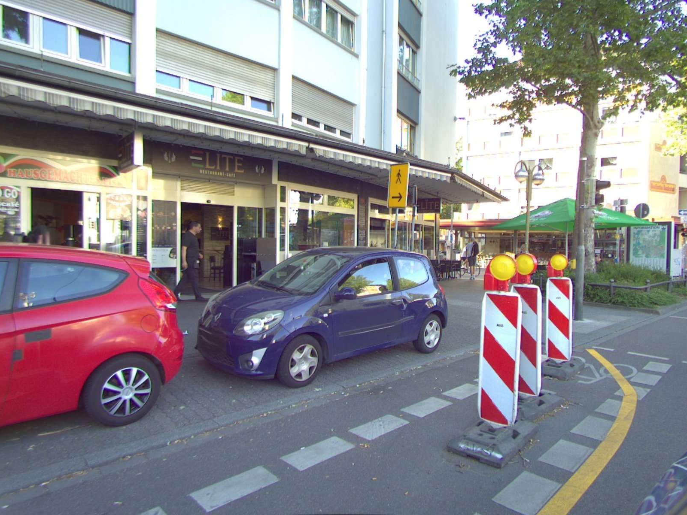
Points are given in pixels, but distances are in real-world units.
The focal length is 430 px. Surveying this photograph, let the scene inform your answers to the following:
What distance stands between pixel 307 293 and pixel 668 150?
28792 mm

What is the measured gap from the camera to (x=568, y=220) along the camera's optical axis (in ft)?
52.5

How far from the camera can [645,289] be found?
10.9 meters

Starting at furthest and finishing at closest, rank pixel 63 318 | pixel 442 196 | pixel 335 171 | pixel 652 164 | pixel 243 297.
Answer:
pixel 652 164 → pixel 442 196 → pixel 335 171 → pixel 243 297 → pixel 63 318

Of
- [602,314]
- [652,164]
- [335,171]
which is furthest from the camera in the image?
[652,164]

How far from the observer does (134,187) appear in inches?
350

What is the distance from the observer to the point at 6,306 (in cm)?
305

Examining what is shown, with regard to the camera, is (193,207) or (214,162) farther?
(193,207)

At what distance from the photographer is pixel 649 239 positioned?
1571cm

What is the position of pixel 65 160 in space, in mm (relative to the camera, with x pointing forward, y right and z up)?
(8087, -5279, 1778)

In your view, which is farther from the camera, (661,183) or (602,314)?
(661,183)

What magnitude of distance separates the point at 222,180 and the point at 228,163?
2.63 ft

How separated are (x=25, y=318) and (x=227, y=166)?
7.59 m

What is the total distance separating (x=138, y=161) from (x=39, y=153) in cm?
163

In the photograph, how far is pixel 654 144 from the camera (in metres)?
29.0

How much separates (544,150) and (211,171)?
29359 mm

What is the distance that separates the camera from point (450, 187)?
16.8 m

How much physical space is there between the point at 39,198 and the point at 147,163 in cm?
507

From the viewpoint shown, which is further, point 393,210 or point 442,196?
point 442,196

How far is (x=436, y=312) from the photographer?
6.42 metres

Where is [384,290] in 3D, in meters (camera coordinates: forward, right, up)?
(5.49, 0.52, -0.41)

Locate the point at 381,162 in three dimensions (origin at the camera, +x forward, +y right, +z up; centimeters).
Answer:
(1067, 94, 230)

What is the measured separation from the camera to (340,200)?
45.4ft
